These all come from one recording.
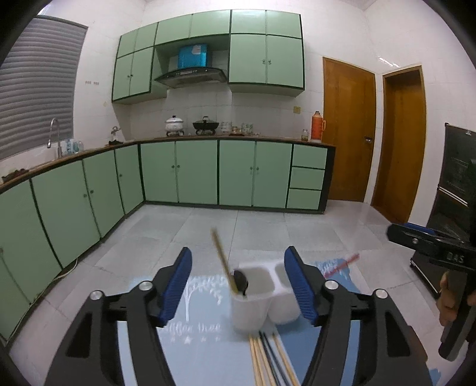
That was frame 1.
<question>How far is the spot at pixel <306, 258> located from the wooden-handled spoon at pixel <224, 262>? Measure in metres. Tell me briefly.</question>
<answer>Roughly 1.16 m in a straight line.</answer>
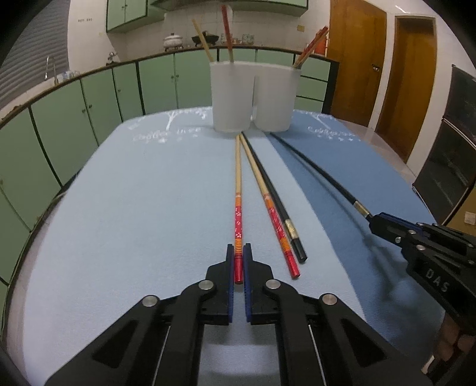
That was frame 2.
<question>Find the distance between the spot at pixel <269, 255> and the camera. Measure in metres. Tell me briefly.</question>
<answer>Somewhere near 0.14 m.</answer>
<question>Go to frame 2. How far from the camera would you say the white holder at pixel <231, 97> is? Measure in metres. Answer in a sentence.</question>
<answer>Its depth is about 0.25 m.</answer>
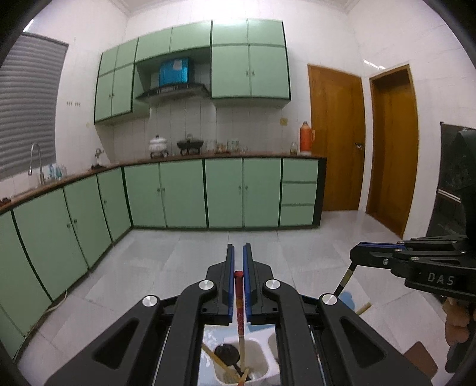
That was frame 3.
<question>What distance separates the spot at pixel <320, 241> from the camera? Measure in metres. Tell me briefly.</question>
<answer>About 1.62 m.</answer>
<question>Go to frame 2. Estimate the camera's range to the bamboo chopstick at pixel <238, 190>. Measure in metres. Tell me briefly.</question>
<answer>Estimated at 0.18 m.</answer>
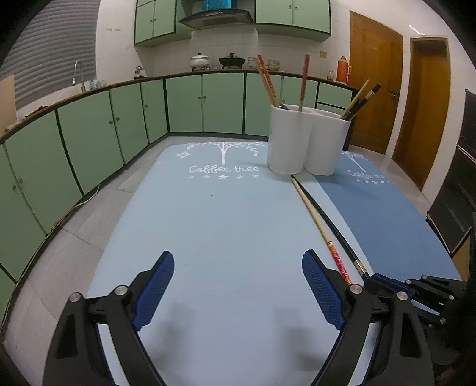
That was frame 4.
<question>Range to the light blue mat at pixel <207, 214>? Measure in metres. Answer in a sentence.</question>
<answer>It's roughly 0.24 m from the lens.</answer>
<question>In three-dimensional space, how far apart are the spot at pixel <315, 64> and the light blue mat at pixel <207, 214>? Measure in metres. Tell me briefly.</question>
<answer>Just about 2.40 m.</answer>
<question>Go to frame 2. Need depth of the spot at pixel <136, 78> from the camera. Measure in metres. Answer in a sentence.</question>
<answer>It's about 1.44 m away.</answer>
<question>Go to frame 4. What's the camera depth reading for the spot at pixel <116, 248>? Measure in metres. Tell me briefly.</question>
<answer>Looks like 0.19 m.</answer>
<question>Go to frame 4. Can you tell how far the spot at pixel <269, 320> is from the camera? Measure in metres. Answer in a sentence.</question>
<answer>It's roughly 0.13 m from the lens.</answer>
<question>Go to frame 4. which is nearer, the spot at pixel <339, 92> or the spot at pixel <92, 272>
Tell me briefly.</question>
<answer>Closer: the spot at pixel <92, 272></answer>
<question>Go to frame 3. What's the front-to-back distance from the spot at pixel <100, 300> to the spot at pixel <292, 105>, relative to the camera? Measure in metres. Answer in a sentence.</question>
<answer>The gap is 1.10 m.</answer>
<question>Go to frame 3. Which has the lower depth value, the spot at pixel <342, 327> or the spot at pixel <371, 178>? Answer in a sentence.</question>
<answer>The spot at pixel <342, 327> is closer.</answer>
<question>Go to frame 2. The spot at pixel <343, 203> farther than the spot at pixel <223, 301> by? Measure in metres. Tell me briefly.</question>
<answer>Looks like 0.11 m.</answer>
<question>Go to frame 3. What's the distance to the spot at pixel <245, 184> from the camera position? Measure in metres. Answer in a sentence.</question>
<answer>It's 1.71 m away.</answer>
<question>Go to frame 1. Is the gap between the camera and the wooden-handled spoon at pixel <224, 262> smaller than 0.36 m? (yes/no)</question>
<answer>yes</answer>
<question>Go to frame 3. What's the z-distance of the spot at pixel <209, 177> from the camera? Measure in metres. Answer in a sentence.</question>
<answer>Its depth is about 1.70 m.</answer>
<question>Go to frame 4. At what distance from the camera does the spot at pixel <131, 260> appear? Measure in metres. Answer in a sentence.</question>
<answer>The camera is 0.18 m from the spot at pixel <131, 260>.</answer>
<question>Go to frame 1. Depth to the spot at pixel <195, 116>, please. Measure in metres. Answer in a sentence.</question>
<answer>It's about 2.12 m away.</answer>
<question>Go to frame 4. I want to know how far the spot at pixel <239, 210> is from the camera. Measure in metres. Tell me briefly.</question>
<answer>Somewhere near 0.25 m.</answer>
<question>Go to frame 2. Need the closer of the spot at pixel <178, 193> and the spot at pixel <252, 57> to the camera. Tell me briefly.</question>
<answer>The spot at pixel <178, 193>, by the look of it.</answer>
